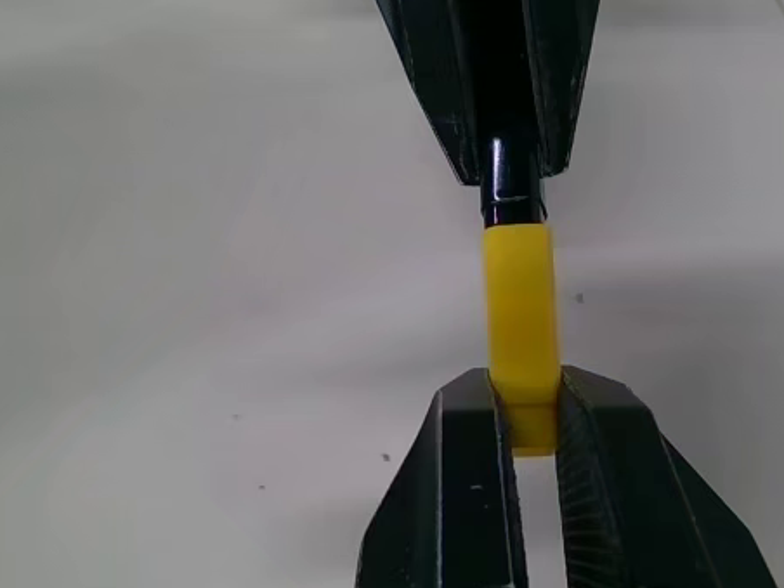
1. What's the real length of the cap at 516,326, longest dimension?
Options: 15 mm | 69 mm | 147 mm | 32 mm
32 mm
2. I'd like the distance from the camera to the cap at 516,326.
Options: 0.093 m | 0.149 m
0.093 m
